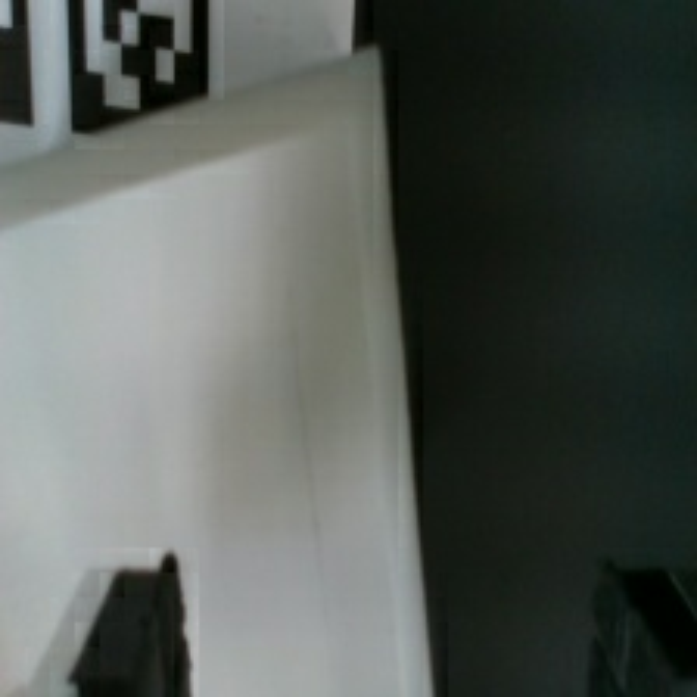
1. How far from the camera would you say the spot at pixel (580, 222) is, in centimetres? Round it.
19 cm
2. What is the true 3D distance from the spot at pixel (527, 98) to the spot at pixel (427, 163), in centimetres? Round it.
4 cm
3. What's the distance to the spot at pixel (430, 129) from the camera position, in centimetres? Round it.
18 cm
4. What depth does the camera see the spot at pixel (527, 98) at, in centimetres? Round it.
18 cm
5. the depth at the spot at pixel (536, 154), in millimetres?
182 mm
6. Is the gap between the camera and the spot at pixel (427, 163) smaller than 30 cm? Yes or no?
yes
